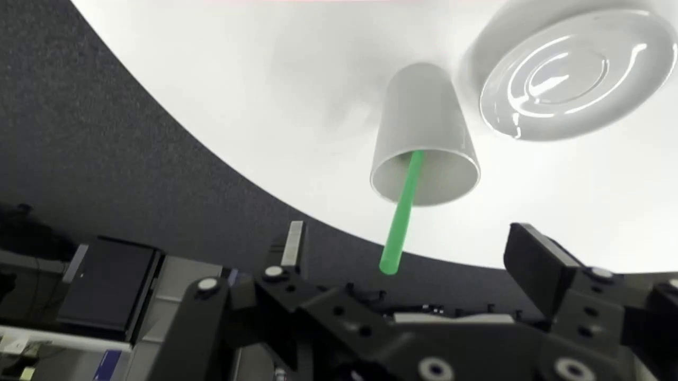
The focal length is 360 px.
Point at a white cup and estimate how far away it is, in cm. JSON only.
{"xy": [422, 126], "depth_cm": 27.7}
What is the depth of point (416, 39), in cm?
30.9
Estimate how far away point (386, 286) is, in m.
3.210
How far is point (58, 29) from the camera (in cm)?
120.4
